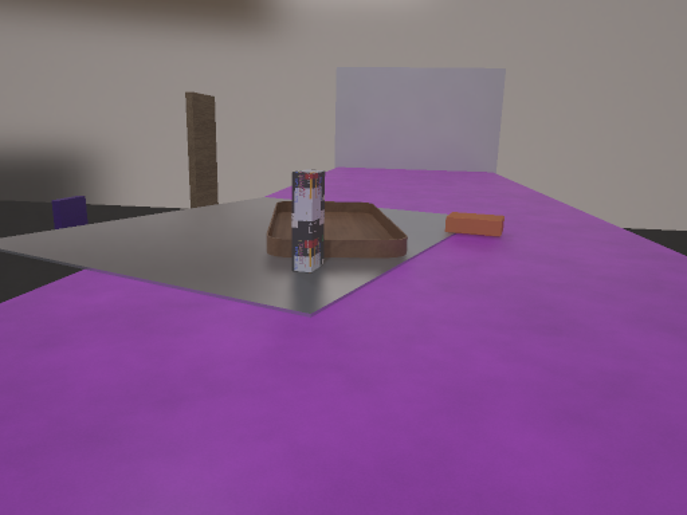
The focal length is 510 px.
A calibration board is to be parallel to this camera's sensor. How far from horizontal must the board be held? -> 76°
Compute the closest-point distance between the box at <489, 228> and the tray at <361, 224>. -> 6.9 cm
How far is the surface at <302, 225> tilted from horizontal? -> 90°
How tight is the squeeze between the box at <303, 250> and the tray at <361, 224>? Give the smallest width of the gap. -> 1.9 cm
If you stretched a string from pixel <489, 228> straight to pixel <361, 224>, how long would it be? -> 15.3 cm
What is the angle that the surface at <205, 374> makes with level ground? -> 0°
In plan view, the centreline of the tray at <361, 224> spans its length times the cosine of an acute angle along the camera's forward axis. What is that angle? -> 5°
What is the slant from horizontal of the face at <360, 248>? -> 90°
